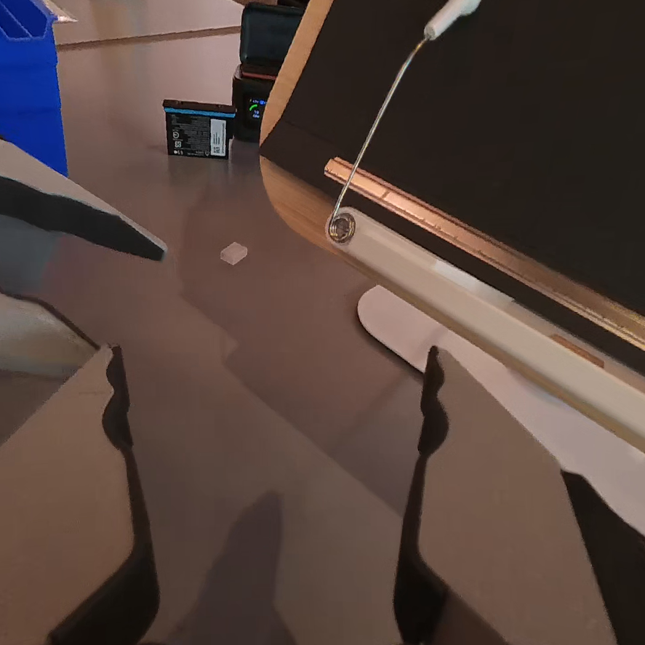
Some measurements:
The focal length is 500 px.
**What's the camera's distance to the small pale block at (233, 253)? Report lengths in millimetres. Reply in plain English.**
Somewhere near 331 mm.

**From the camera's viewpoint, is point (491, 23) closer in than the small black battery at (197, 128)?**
Yes.

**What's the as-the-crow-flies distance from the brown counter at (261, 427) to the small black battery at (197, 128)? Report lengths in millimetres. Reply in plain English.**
The distance is about 280 mm.

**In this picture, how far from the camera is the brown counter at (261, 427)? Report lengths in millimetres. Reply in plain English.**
It's about 236 mm away.

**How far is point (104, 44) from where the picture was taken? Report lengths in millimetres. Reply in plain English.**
I'd estimate 592 mm.

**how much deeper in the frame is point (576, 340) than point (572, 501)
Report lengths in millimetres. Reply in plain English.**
That's about 100 mm.

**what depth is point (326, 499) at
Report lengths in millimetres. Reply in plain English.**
213 mm.

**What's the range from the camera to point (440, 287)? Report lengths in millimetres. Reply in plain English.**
About 185 mm.

